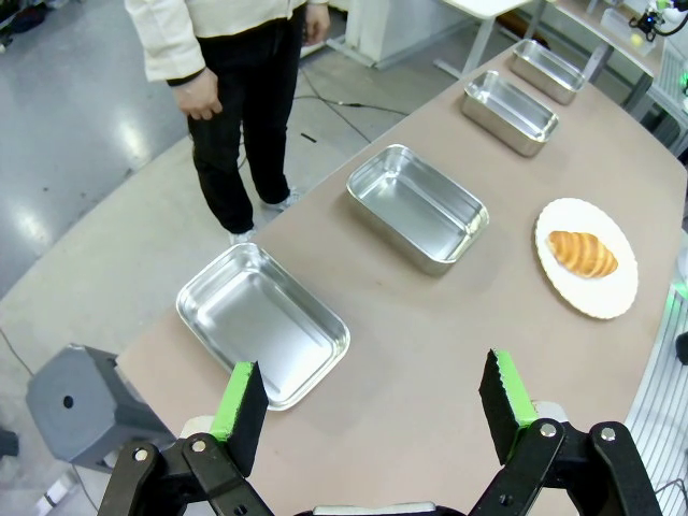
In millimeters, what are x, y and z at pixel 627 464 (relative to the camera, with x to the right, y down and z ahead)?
(71, 48, 74)

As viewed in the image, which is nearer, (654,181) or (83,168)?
(654,181)

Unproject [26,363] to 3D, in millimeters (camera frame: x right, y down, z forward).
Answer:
(-1261, 335, 1100)

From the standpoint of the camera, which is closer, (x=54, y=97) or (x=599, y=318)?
(x=599, y=318)

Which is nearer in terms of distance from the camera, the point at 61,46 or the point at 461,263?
the point at 461,263

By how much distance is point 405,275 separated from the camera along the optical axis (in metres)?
0.53

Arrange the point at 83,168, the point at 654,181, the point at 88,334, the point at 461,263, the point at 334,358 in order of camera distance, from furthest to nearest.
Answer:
the point at 83,168, the point at 88,334, the point at 654,181, the point at 461,263, the point at 334,358

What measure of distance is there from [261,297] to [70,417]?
1.427 feet

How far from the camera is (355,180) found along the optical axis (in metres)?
0.54

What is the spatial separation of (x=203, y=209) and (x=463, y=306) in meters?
1.27

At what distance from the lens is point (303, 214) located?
0.55m

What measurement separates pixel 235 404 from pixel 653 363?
2.367 ft

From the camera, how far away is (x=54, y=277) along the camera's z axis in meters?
1.27

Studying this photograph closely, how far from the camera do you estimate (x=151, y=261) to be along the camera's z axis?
1351 millimetres

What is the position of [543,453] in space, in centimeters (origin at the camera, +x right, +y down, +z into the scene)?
(4.9, 4.5, 8.4)

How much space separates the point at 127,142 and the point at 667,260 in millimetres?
2134

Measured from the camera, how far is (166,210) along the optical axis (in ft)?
4.81

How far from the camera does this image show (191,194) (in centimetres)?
151.7

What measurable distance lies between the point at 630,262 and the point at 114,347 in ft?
4.92

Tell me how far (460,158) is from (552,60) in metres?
0.47

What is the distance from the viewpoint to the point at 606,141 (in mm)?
754

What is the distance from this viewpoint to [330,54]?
6.978ft

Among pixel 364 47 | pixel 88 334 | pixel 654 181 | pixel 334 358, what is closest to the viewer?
pixel 334 358
